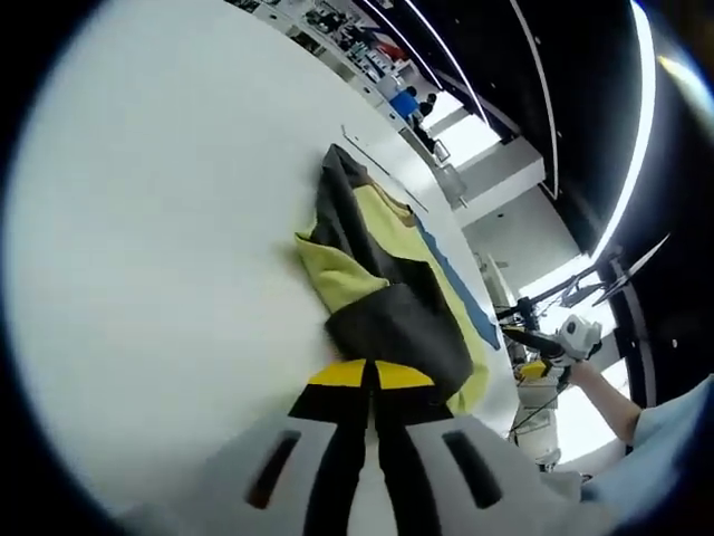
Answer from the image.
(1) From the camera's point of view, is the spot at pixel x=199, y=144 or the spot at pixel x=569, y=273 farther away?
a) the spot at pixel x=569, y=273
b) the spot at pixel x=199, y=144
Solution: a)
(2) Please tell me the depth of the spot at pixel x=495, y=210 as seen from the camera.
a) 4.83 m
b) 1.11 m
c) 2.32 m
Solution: a)
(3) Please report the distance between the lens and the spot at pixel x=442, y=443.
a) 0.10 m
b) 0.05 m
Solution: b)
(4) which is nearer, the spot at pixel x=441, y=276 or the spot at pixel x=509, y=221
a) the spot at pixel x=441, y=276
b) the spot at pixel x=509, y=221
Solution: a)
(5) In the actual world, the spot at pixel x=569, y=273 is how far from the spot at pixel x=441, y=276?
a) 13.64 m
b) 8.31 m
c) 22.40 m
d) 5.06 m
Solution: d)
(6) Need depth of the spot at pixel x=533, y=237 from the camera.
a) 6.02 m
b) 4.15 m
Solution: b)
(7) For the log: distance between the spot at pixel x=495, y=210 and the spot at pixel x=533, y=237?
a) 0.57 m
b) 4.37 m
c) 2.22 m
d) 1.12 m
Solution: d)
